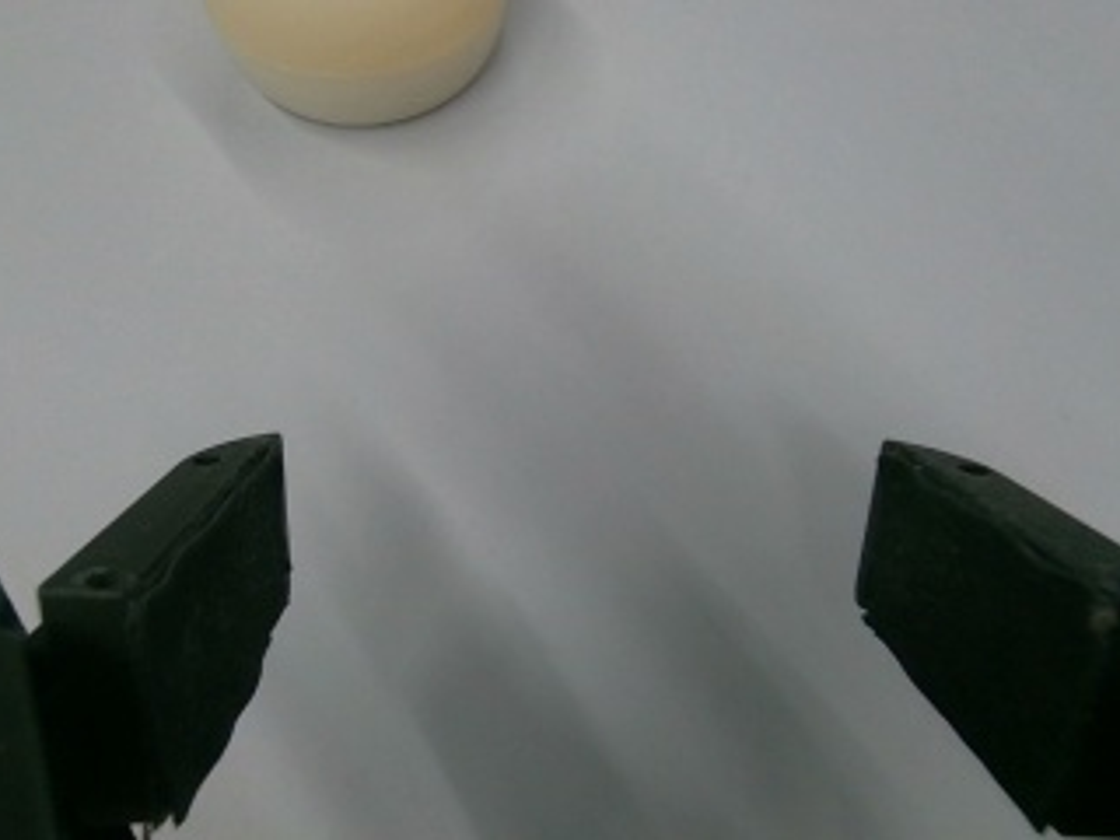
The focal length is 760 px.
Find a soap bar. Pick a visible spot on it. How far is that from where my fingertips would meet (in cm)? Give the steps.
Where the fingertips would meet: at (559, 463), depth ≈ 11.2 cm
Soap bar: at (362, 54), depth ≈ 14.9 cm
Forward = object depth - fingertip depth = 14.9 - 11.2 = 3.7 cm
Right of the fingertips ≈ -3.6 cm
Down from the fingertips ≈ -7.8 cm
Distance = √(forward² + right² + down²) = √(3.7² + (-3.6)² + (-7.8)²) = 9.4 cm
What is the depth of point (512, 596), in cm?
14.0
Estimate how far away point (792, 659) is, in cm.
13.8
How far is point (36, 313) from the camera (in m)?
0.158
